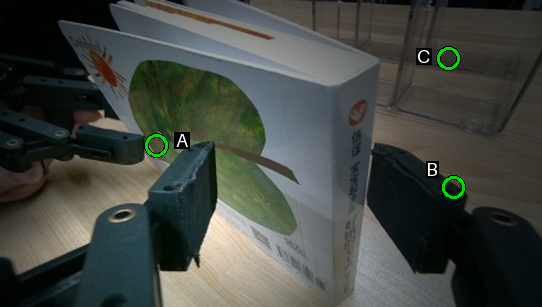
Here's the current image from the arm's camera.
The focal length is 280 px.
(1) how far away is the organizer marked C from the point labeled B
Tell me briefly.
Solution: About 30.1 cm, straight-line.
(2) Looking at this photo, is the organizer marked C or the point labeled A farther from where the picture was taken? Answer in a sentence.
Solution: I'd go with the organizer marked C.
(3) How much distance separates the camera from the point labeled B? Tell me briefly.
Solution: Looks like 7.2 cm.
